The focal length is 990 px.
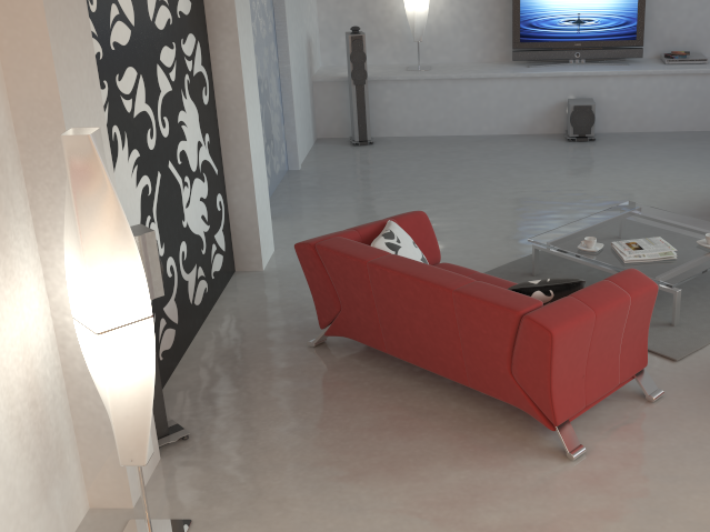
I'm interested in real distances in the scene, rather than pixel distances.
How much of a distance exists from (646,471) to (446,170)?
505cm

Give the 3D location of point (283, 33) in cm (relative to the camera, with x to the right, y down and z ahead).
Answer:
(-63, -208, 894)

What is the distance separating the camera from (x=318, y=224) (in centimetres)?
791

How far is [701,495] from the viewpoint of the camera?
4244 mm

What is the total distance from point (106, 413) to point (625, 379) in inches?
99.6

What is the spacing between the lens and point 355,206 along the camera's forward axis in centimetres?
830

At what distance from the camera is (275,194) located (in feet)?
28.6

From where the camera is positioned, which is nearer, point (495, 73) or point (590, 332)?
point (590, 332)

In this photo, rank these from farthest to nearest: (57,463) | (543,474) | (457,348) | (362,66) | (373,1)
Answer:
(373,1) → (362,66) → (457,348) → (543,474) → (57,463)

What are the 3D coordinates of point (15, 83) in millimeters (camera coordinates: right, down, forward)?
(-1266, -681, 3808)

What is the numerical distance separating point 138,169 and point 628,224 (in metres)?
3.33

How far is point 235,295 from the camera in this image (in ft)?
21.9

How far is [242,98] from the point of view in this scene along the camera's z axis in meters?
6.61

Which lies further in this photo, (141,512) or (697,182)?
(697,182)

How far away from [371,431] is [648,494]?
1401 mm

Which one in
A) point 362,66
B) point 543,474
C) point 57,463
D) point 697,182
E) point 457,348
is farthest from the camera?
point 362,66

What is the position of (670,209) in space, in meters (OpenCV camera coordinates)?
(2.54, -0.46, 7.77)

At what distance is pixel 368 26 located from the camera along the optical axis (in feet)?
34.7

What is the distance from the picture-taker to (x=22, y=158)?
392 centimetres

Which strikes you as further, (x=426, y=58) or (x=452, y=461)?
(x=426, y=58)

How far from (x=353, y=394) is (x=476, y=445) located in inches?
32.8

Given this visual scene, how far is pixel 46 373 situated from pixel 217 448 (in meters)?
1.09

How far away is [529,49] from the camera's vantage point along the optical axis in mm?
10452
